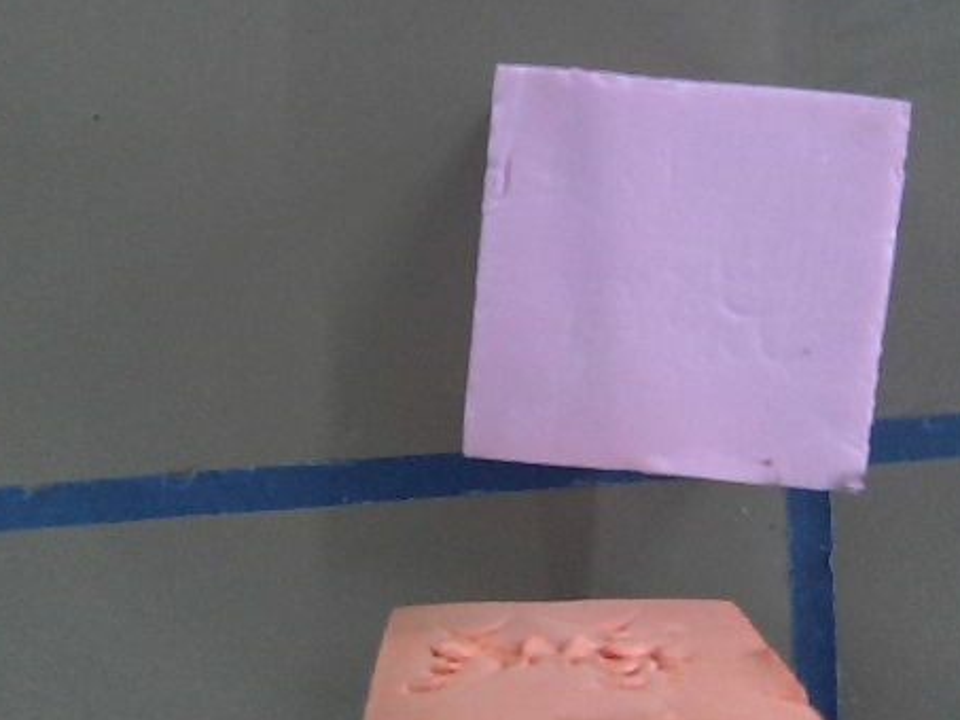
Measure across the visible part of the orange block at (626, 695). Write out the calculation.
Real span ≈ 5.7 cm
Edge pixels: (369, 695), (804, 695)
Span in the image = 804 - 369 = 435 px
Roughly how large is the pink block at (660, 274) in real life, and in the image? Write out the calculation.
Real span ≈ 6.1 cm
Edge pixels: (480, 258), (887, 296)
Span in the image = √((887 - 480)² + (296 - 258)²) = 409 px
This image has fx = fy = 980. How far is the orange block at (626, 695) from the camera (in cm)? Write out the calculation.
Depth = focal length × real span / span in the image = 980 × 5.7 / 435 = 12.8 cm
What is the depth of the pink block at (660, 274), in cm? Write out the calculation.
Depth = focal length × real span / span in the image = 980 × 6.1 / 409 = 14.6 cm
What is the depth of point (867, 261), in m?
0.15
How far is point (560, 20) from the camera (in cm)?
20.0
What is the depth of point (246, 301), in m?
0.20
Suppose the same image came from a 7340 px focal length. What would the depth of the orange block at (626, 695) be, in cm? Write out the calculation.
Depth = focal length × real span / span in the image = 7340 × 5.7 / 435 = 96.2 cm
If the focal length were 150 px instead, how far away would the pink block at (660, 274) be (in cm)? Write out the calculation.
Depth = focal length × real span / span in the image = 150 × 6.1 / 409 = 2.2 cm
